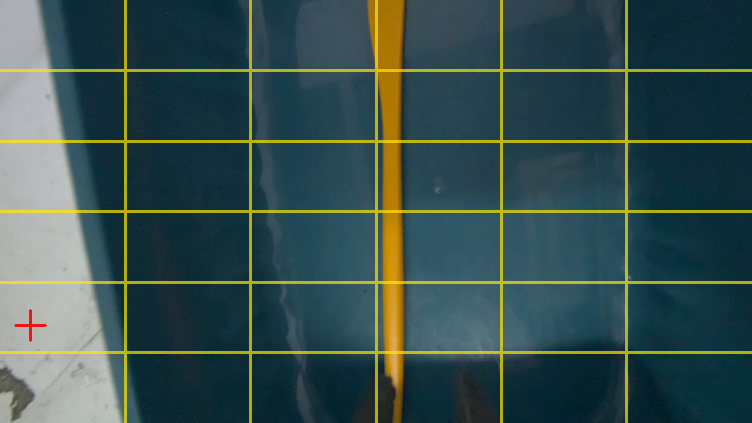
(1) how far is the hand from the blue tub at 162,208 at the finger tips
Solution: 0.082 m
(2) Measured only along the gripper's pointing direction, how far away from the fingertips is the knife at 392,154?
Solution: 0.066 m
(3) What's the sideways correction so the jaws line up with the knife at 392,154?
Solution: 0.008 m left
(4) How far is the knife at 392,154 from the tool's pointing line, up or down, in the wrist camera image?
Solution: 0.036 m up
